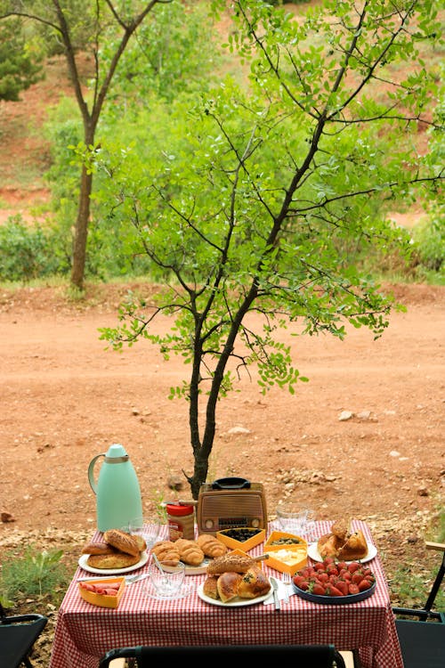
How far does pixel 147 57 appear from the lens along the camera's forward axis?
16141mm

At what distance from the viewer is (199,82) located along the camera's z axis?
1669 cm

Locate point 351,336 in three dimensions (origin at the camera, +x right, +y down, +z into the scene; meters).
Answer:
(1.70, 0.03, 10.82)

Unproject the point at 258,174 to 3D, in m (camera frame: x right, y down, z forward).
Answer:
(0.18, -0.80, 4.11)

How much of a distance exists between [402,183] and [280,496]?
294cm

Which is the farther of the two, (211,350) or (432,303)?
(432,303)

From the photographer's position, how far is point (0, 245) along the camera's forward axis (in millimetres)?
14555

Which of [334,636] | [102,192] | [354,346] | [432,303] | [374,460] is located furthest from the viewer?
[432,303]

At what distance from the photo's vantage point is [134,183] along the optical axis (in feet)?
13.5

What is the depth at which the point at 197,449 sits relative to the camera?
4.44 m

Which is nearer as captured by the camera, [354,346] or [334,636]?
[334,636]

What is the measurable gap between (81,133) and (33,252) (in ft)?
27.4

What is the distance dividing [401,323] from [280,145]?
744cm

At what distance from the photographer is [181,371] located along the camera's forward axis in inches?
361

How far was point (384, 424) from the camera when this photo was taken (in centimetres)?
744

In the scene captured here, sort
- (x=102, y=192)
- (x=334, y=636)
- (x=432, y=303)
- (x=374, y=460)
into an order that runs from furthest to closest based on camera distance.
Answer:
(x=432, y=303) → (x=374, y=460) → (x=102, y=192) → (x=334, y=636)

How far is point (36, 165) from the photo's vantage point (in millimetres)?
29984

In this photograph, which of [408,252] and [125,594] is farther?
[408,252]

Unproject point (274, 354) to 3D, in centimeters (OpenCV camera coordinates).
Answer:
(28, 11, 442)

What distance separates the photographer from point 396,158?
395cm

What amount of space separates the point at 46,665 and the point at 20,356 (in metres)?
6.29

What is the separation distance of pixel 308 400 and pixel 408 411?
101 cm

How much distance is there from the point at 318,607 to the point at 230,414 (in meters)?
5.37
